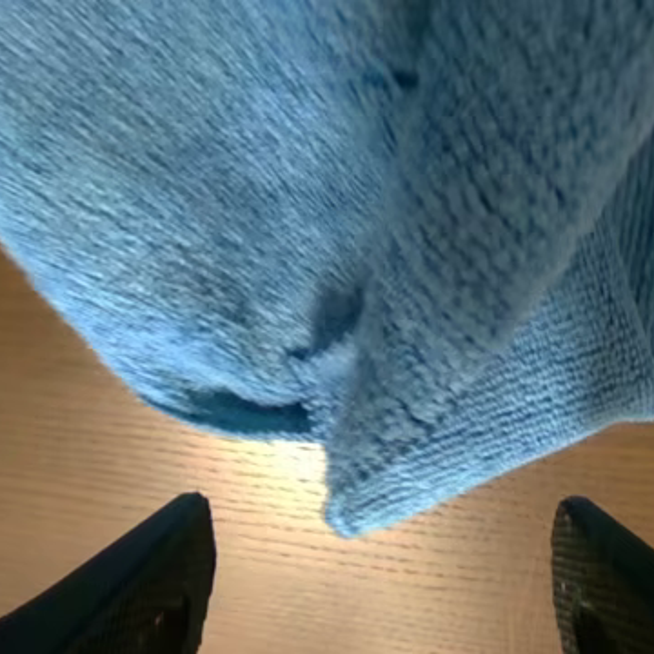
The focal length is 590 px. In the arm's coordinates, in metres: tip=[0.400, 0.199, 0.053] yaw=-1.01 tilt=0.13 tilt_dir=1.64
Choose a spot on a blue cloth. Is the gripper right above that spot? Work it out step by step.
Blue cloth: pixel (505, 255)
Where the gripper would land: (392, 451)
Offset right in the image ≈ 0.019 m
Offset up in the image ≈ 0.040 m
Image right, in the arm's axes = (cos(yaw), sin(yaw)) = (cos(-1.01), sin(-1.01)) = (0.532, -0.847)
Image up, in the arm's axes = (-sin(yaw), cos(yaw)) = (0.847, 0.532)
Move = offset right × image right + offset up × image up = 0.019 × (0.532, -0.847) + 0.040 × (0.847, 0.532) = (0.044, 0.005) m
Target = tip + move = (0.400, 0.199) + (0.044, 0.005) = (0.444, 0.204) m
Distance to move = √(0.044² + 0.005²) = 0.044 m
Lined up (within 0.02 m)? 0.044 ≥ 0.02, so no
